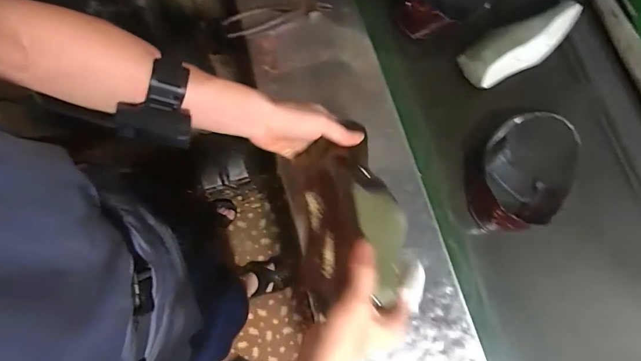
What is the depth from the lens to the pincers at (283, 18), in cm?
68.2
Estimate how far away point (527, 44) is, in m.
0.66
